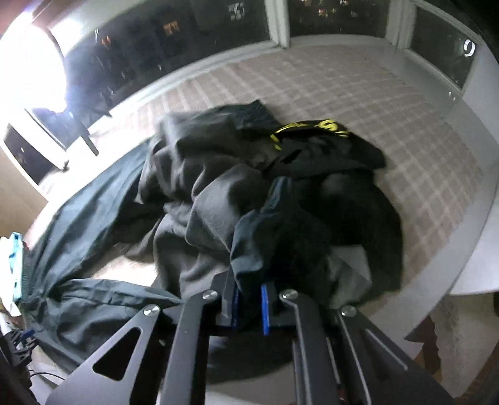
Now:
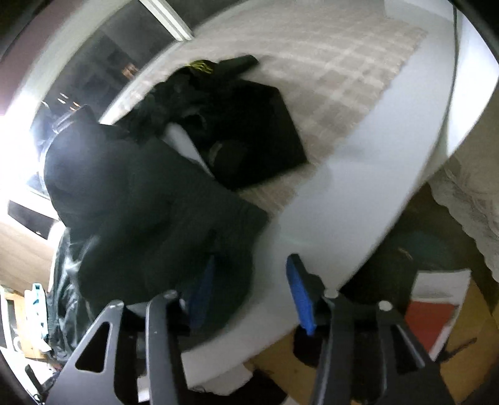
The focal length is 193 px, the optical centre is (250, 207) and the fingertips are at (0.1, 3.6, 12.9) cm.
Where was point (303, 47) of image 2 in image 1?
[414, 167]
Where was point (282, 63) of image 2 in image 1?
[400, 178]
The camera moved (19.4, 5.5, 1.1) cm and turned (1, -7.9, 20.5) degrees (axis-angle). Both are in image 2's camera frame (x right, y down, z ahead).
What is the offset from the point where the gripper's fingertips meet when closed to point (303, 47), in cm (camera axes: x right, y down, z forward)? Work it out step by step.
In image 1: (414, 167)
Lens distortion: too large to triangulate
Depth ≈ 18.6 cm
Right of the camera ≈ 7.3 cm
Down from the camera ≈ -21.7 cm
Offset = (right, down, depth) - fingertips = (7.3, -21.7, 18.6) - (0.1, 3.6, 12.9) = (7.2, -25.3, 5.7) cm
Between the fingers? no
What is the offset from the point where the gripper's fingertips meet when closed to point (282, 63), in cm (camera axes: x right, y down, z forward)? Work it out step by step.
In image 1: (400, 178)
Lens distortion: too large to triangulate
Depth ≈ 18.8 cm
Right of the camera ≈ 3.9 cm
Down from the camera ≈ -18.0 cm
Offset = (right, down, depth) - fingertips = (3.9, -18.0, 18.8) - (0.1, 3.6, 12.9) = (3.8, -21.6, 5.9) cm
Between the fingers? no
